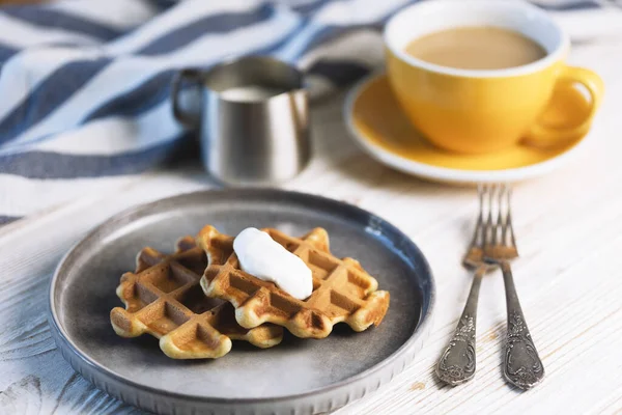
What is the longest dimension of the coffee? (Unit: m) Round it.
0.09 metres

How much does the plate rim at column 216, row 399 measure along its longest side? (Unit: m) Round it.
0.19 metres

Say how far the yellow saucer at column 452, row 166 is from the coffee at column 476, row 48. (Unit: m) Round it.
0.08 metres

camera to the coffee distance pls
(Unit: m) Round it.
0.81 metres

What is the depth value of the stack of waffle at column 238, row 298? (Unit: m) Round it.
0.62 metres

